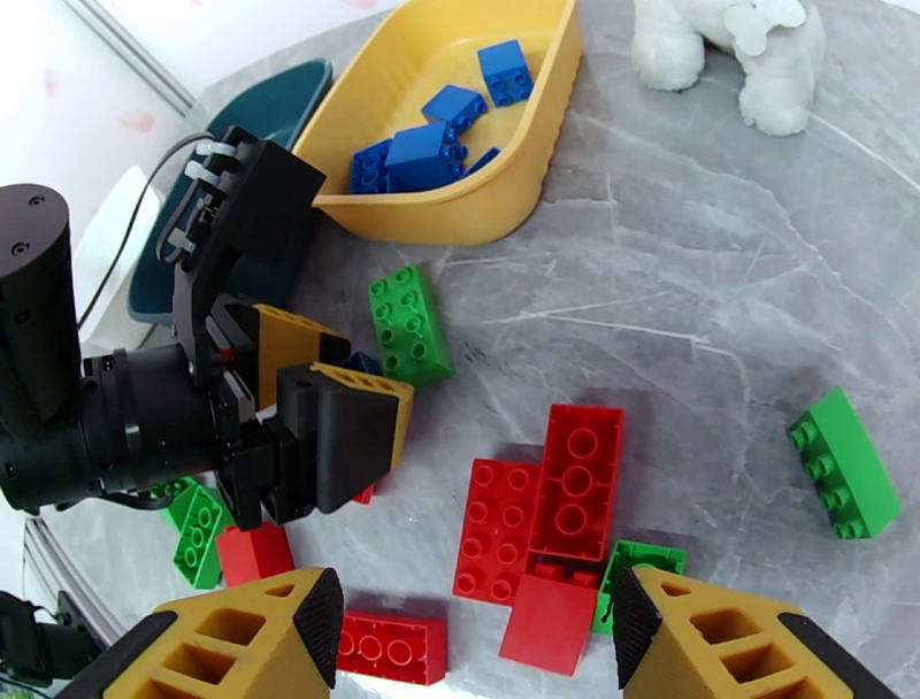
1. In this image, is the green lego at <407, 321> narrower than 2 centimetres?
Nope.
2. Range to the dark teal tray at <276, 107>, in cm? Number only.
38.5
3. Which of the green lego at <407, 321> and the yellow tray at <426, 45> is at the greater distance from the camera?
yellow tray
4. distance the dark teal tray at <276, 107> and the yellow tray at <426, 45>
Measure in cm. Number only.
15.2
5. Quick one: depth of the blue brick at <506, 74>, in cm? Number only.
28.5
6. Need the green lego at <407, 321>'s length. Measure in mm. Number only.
64
